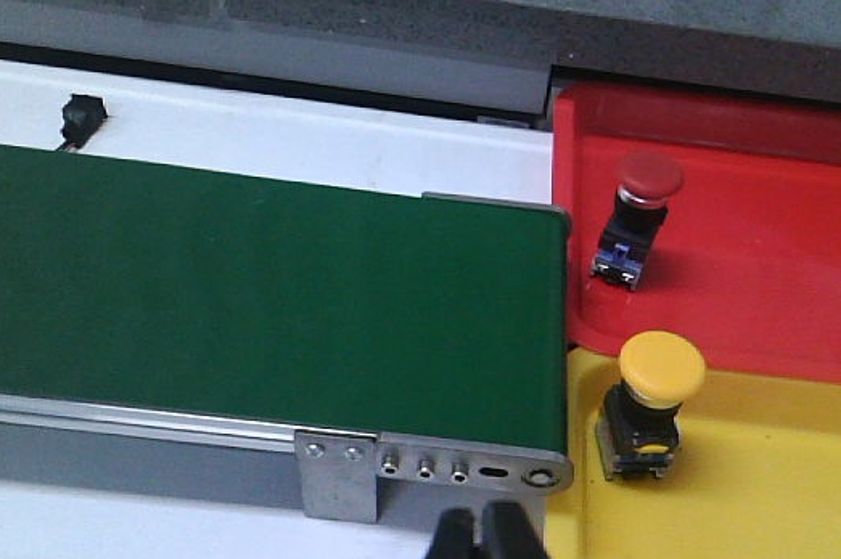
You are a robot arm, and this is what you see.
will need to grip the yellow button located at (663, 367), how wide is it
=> The estimated width of the yellow button located at (663, 367) is 3.7 centimeters.
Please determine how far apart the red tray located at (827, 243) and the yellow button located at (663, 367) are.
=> The segment joining the red tray located at (827, 243) and the yellow button located at (663, 367) has a length of 24.6 centimeters.
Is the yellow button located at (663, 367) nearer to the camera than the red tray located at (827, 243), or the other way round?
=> For the red tray located at (827, 243) versus the yellow button located at (663, 367), closer to the camera is the yellow button.
